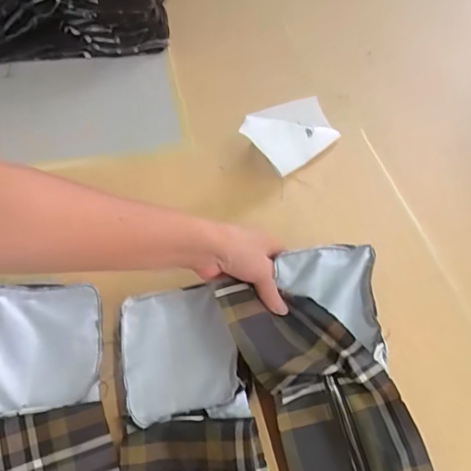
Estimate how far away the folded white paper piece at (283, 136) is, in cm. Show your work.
Opposite edges: (251, 141), (317, 98)
Physical size ≈ 10.5 cm
Size in pixels = √((317 − 251)² + (141 − 98)²) = 79 px
Focal length ≈ 450 px
Depth = focal length × physical size / size in pixels = 450 × 10.5 / 79 = 59.8 cm
